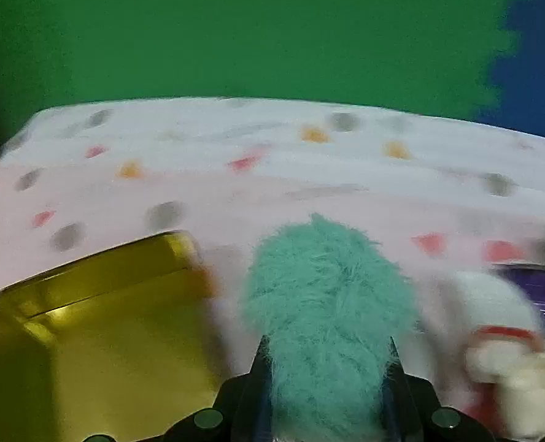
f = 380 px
what is distance of the spot at pixel <54, 55> to the camera
In inches, please.
about 17.4 inches

what is distance of the worktop seen at <392, 177> to the camera
In inches, please.
about 13.4 inches

what is distance of the spot at pixel <65, 373> to the camera
In inches, please.
about 9.7 inches

what is distance of the spot at pixel <423, 29> to the camera
In inches, please.
about 13.2 inches

what is distance of the spot at pixel <337, 249> to the camera
In inches, please.
about 5.8 inches

what is distance of the spot at pixel <158, 28> to the camera
In inches, please.
about 15.6 inches

i need the depth for the spot at pixel <9, 259>
In inches, please.
about 12.6 inches

